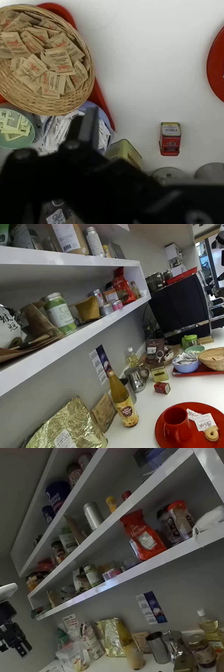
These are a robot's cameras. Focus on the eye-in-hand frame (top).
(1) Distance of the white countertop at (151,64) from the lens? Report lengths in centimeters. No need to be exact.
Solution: 59 centimeters
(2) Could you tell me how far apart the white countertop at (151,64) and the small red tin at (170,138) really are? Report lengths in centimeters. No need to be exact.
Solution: 19 centimeters
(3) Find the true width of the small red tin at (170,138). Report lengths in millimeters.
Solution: 48 millimeters
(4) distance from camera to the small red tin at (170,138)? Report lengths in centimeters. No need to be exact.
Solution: 65 centimeters
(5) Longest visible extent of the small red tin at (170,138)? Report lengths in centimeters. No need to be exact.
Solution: 8 centimeters
